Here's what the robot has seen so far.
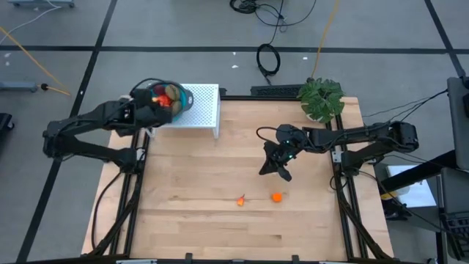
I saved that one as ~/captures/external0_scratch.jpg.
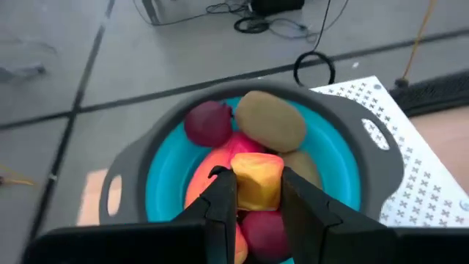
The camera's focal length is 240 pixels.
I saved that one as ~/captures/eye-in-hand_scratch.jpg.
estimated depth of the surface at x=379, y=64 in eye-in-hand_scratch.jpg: 1.75 m
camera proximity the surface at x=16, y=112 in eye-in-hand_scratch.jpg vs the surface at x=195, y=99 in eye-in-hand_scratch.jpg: The surface at x=195, y=99 in eye-in-hand_scratch.jpg
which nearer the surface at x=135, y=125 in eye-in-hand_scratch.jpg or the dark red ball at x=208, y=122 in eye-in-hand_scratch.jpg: The dark red ball at x=208, y=122 in eye-in-hand_scratch.jpg
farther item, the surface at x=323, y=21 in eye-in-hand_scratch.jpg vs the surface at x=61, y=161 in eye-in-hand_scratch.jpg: The surface at x=323, y=21 in eye-in-hand_scratch.jpg
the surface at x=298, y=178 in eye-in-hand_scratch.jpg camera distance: 0.09 m
